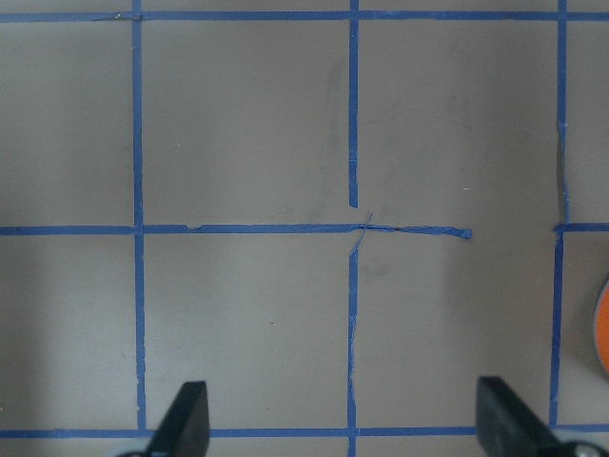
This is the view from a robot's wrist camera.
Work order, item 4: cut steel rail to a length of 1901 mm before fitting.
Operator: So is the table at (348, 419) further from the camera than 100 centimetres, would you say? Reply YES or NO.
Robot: NO
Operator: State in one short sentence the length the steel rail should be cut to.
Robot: The steel rail should be cut to 1901 mm.
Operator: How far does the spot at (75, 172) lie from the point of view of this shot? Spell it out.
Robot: Fifty centimetres
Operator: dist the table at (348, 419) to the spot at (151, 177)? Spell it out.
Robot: Thirty-six centimetres
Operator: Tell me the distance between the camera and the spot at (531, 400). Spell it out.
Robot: Fifty-one centimetres
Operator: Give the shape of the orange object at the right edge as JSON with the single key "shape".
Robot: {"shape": "round"}
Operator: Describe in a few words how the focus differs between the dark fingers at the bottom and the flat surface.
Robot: Fingers blurry, surface sharp
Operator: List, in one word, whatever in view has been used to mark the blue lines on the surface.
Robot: Tape
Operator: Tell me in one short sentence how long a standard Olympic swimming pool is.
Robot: A standard Olympic swimming pool is 50 metres long.
